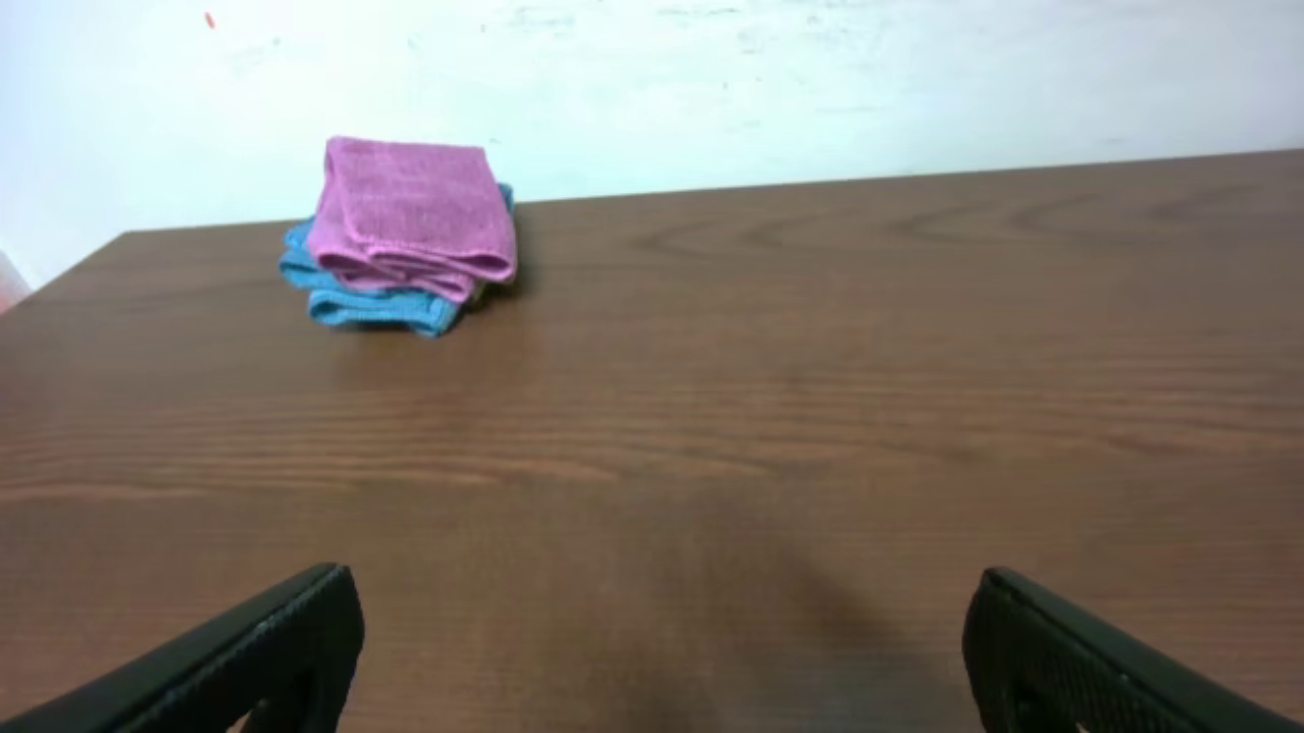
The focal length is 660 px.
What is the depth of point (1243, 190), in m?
0.521
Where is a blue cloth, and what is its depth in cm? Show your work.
Position in the image: (341, 306)
Edge pixels: (286, 253), (424, 335)
Apparent size = sqrt((424 - 286)^2 + (335 - 253)^2) = 161 px
True size: about 10.1 cm
Distance from the camera = focal length * true size / apparent size = 660 * 10.1 / 161 = 41.4 cm
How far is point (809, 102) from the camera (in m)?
0.585
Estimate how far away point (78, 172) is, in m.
0.650
